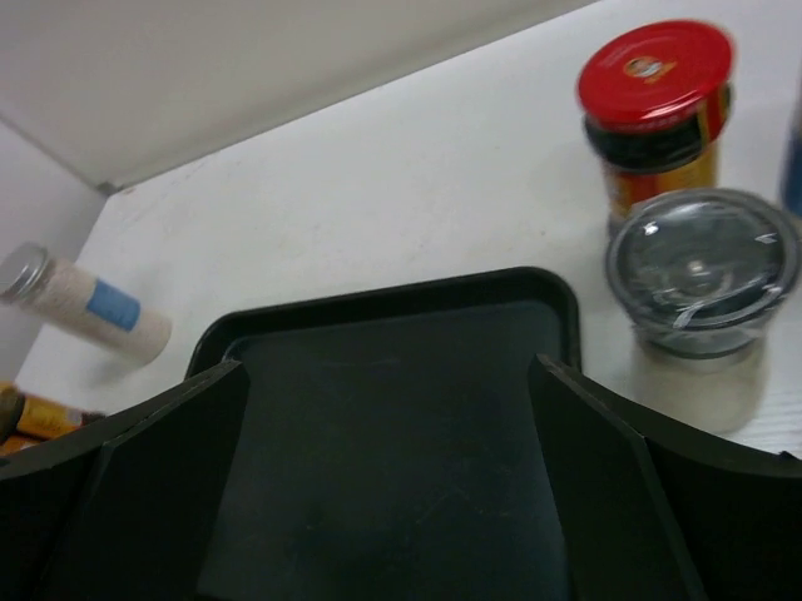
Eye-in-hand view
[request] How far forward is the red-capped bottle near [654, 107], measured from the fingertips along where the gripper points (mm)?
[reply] 122
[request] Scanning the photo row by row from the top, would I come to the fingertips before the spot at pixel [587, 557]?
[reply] yes
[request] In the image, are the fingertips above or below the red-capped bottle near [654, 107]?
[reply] below
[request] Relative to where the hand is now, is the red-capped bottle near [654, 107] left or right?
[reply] right
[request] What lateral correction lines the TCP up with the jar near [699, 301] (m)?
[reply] right: 0.106
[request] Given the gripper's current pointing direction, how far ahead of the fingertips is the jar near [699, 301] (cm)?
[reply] 2.6
